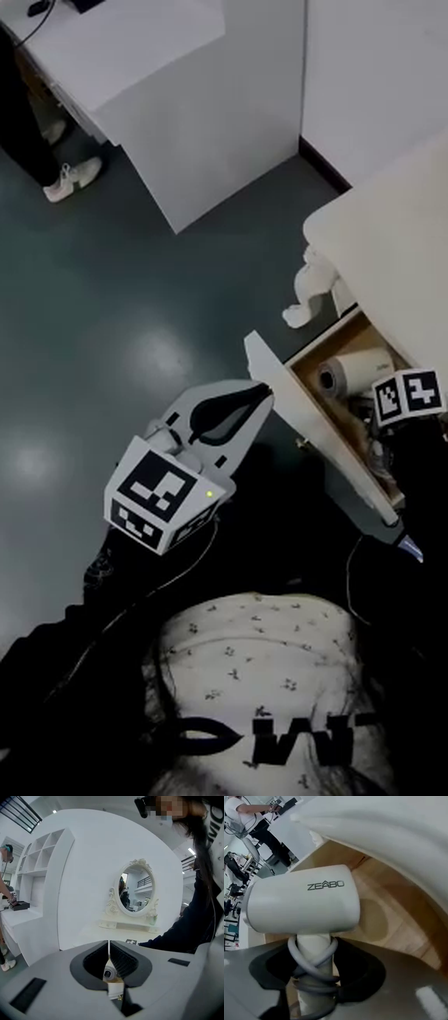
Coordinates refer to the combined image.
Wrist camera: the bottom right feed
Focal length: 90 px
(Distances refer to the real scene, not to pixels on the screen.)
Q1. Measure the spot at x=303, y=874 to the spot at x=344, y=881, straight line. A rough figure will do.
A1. 39 mm

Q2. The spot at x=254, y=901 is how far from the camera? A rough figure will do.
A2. 61 mm

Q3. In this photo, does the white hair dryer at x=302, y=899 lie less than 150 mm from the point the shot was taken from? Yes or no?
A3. Yes

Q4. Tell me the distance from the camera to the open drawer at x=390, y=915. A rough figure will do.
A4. 134 mm

